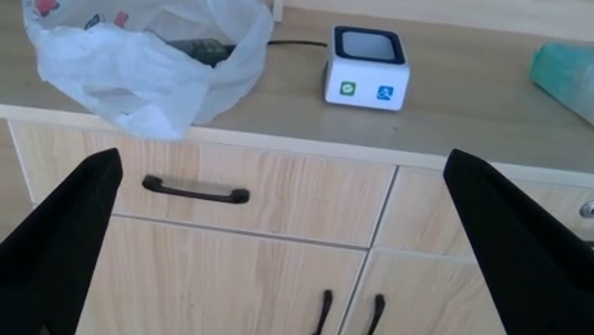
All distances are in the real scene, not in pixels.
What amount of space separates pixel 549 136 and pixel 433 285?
226mm

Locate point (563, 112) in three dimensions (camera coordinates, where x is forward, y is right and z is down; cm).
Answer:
(60.0, 34.8, -7.1)

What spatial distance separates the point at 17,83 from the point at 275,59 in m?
0.336

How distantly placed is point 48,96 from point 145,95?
15.0 cm

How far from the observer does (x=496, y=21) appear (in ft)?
2.804

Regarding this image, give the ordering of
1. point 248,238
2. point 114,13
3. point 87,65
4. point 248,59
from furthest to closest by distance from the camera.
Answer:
point 114,13 → point 248,238 → point 248,59 → point 87,65

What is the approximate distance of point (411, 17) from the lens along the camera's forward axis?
0.849m

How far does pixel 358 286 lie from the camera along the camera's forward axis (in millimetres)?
583

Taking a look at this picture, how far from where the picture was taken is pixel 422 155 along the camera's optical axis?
1.517ft

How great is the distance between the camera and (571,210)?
50.2cm

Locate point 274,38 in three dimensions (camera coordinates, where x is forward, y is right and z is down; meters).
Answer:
(0.701, -0.036, -0.206)

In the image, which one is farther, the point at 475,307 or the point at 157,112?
the point at 475,307

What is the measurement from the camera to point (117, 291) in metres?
0.617

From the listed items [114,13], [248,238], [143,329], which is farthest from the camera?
[143,329]

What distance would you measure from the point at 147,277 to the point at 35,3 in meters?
0.375

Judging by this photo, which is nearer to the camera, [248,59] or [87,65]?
[87,65]

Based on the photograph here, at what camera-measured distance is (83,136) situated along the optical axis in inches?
18.18

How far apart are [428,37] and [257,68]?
0.403m

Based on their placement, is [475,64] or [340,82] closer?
[340,82]

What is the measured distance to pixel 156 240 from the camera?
1.809 ft

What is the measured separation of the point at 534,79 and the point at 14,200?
4.099 ft

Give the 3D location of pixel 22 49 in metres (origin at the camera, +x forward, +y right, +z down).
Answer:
(0.556, -0.371, -0.160)

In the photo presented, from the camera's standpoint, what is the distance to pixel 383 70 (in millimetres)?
506
